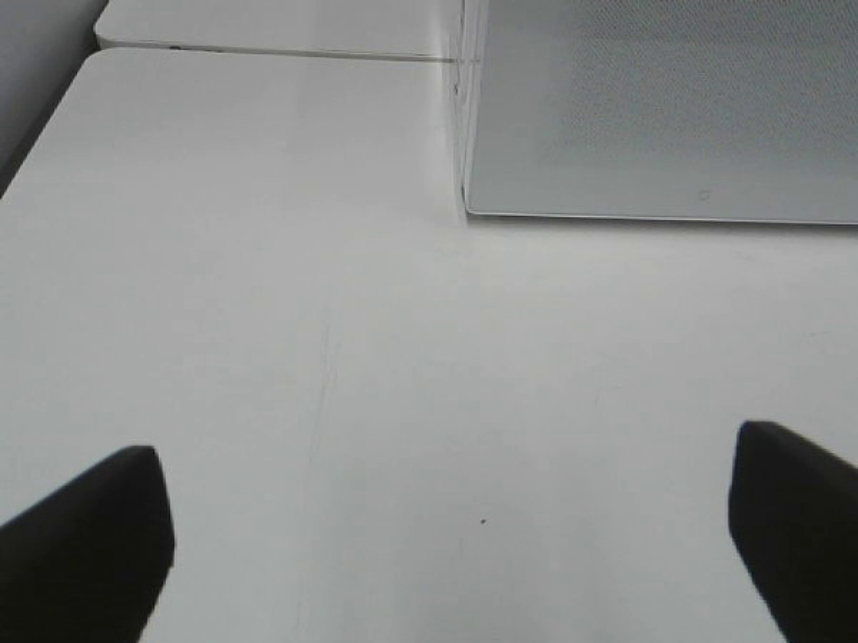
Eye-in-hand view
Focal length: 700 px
distance from fingertips to the white microwave near (730, 110): 36.5 cm
